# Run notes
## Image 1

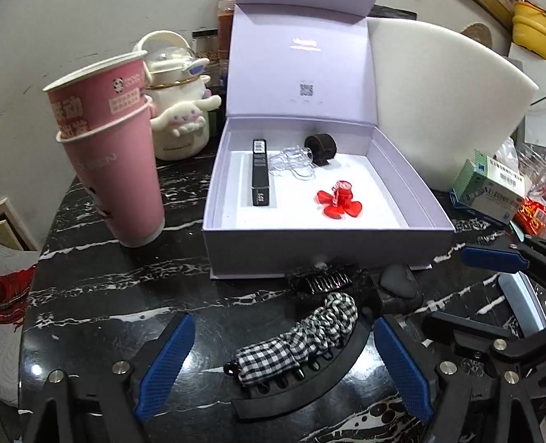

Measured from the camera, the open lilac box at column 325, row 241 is 189 mm away.
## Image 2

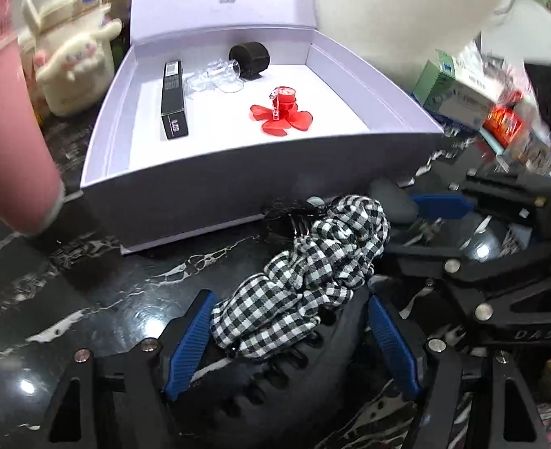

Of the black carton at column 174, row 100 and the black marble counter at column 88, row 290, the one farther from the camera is the black carton.
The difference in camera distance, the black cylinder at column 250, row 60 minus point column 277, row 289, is 125 mm.
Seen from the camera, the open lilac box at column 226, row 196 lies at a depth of 127 mm.
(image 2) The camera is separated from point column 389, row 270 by 118 mm.
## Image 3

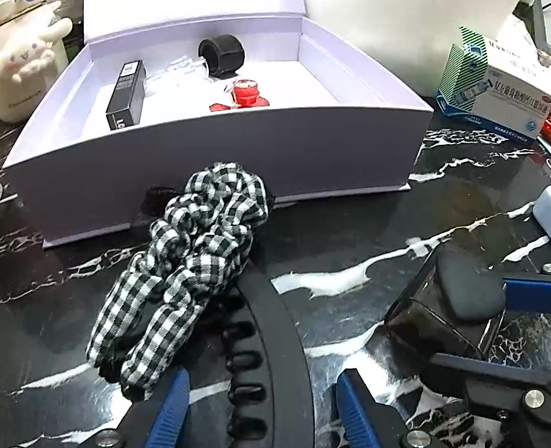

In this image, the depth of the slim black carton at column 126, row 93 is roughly 224 mm.
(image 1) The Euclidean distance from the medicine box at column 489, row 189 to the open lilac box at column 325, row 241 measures 294 mm.
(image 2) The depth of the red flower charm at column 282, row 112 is 194 mm.
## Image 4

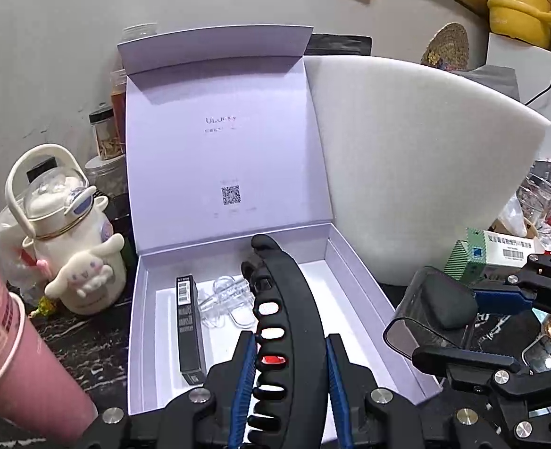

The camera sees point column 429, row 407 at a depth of 196 mm.
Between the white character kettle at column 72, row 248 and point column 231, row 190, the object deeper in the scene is point column 231, row 190.
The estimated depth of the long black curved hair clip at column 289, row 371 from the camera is 99 mm.
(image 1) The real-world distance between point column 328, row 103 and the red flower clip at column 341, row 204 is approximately 167 mm.
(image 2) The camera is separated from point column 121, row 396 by 89 mm.
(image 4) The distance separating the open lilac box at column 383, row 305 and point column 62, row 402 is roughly 281 mm.
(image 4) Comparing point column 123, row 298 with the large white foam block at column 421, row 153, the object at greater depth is point column 123, row 298.
